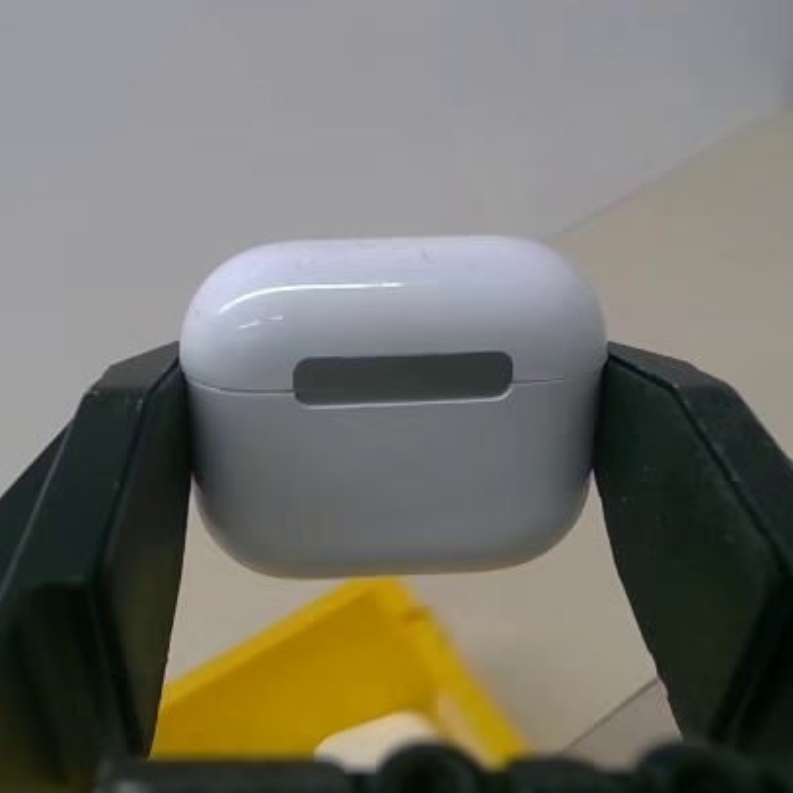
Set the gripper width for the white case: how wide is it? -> Approx. 4.7 cm
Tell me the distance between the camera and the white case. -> Approx. 8.7 cm
